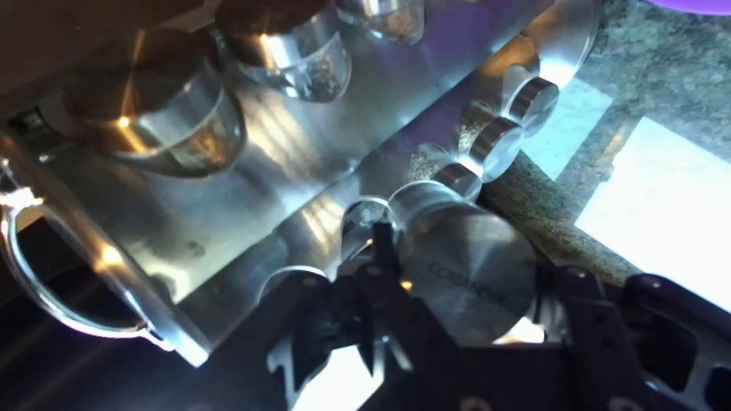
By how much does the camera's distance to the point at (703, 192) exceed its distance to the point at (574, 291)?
22.3 centimetres
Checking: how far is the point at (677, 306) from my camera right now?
10.7 centimetres
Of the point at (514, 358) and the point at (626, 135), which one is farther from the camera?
The point at (626, 135)
